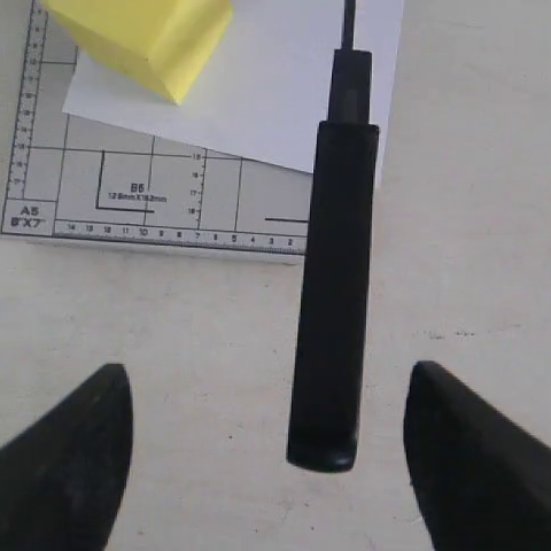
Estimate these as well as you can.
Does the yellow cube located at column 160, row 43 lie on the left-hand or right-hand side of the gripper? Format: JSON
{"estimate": "left"}
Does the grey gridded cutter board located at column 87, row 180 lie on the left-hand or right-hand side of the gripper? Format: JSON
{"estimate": "left"}
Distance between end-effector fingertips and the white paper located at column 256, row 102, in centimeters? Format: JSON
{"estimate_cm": 22.4}
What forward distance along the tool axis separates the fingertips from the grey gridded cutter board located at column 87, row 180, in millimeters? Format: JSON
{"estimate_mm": 211}
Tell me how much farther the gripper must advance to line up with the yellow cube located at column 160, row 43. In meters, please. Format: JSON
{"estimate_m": 0.175}
